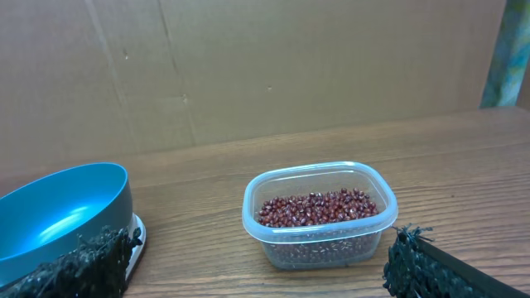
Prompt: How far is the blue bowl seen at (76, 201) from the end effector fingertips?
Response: 384 millimeters from the fingertips.

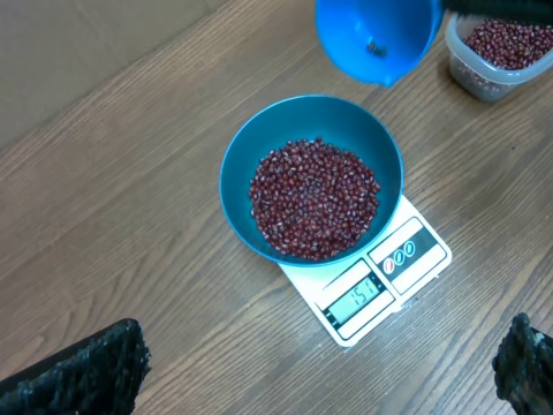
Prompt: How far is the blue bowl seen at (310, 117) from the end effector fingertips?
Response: 322 millimeters from the fingertips.

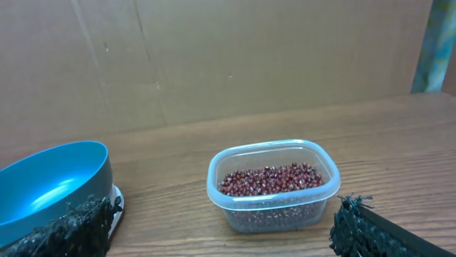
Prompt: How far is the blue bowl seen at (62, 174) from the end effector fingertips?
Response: 386 millimeters from the fingertips.

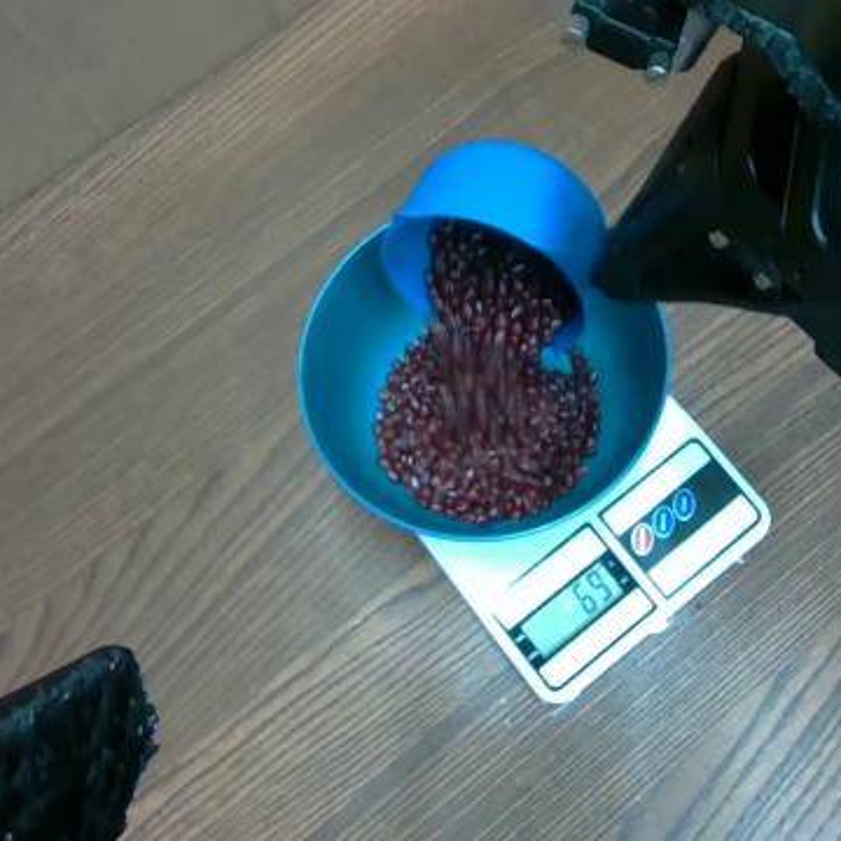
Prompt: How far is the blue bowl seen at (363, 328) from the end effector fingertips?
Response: 307 millimeters from the fingertips.

